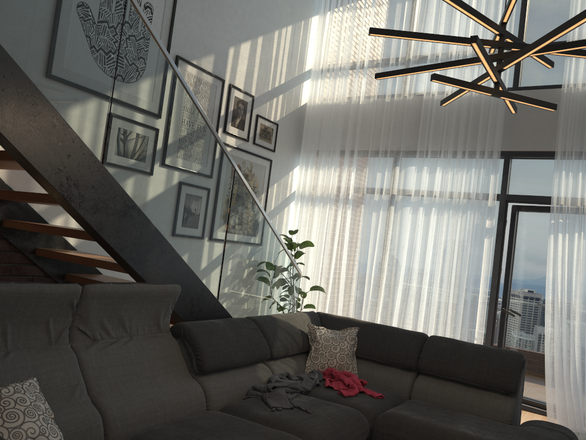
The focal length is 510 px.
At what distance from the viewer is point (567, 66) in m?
4.71

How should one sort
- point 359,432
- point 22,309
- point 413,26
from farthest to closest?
point 413,26
point 359,432
point 22,309

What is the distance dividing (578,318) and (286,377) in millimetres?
2721

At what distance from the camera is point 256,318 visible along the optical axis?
345cm

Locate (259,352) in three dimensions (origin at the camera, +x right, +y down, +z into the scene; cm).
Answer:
(-21, 83, 318)

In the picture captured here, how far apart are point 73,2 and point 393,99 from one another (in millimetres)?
4012

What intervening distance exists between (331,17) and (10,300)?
5.21m

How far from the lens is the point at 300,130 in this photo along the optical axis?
629 centimetres

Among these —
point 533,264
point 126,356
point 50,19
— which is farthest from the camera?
point 533,264

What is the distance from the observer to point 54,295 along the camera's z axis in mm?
2225

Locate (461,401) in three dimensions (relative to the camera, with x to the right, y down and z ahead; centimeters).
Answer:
(109, 117, 327)

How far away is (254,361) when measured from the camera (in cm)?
314

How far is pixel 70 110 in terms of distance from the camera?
2.43 m

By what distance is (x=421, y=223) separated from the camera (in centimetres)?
529

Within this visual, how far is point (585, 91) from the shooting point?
4684 mm

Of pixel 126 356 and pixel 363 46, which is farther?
pixel 363 46

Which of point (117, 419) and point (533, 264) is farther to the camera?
point (533, 264)

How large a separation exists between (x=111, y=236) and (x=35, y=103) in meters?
0.74

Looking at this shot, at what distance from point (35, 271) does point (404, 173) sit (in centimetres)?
373

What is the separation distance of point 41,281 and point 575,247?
4461 millimetres

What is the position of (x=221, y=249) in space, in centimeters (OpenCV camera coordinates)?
(-48, 20, 344)

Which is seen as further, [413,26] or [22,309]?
[413,26]

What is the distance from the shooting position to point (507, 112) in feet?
16.8
